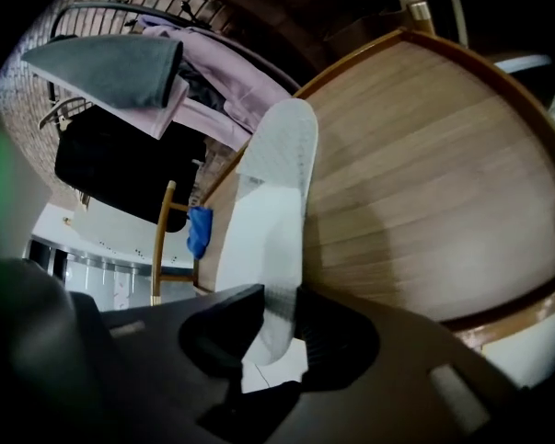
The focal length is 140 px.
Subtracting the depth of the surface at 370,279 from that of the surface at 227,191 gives 22 cm.
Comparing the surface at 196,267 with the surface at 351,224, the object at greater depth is the surface at 196,267.
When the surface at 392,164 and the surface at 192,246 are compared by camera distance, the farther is the surface at 192,246.
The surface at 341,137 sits 11 cm from the camera.
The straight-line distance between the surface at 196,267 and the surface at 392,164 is 47 cm.
